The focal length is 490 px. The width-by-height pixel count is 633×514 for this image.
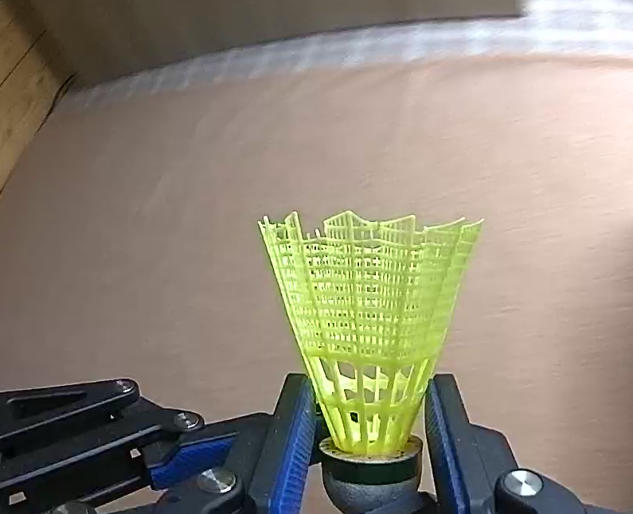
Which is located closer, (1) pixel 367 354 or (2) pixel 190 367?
(1) pixel 367 354

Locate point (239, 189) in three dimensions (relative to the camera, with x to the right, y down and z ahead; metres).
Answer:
(-0.055, -0.047, 0.343)

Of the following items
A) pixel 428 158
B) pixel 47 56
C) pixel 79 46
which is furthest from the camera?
pixel 47 56

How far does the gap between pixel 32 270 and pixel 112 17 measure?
293mm

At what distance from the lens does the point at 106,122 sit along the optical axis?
509mm

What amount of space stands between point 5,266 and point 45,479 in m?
0.464

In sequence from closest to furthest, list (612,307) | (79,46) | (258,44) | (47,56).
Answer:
1. (612,307)
2. (258,44)
3. (79,46)
4. (47,56)

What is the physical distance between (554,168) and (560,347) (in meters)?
0.102

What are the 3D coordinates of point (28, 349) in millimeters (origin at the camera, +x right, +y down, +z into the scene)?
(-257, 80, 376)

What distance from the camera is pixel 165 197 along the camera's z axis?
1.244ft

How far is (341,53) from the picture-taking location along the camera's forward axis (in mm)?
378

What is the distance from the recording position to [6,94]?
0.561 m

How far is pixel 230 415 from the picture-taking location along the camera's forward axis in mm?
257

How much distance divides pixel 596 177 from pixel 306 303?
0.194 metres

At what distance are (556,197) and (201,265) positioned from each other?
223 mm

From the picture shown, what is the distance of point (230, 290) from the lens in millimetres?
300

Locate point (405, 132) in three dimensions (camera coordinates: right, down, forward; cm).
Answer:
(5.6, -7.9, 30.1)

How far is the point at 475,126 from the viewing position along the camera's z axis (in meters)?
0.280

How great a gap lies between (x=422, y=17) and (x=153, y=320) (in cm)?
30.6

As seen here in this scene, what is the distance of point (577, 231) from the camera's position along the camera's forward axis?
22.0cm

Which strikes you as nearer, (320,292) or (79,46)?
(320,292)

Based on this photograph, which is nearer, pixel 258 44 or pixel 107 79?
pixel 258 44

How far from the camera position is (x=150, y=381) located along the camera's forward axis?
0.964 feet
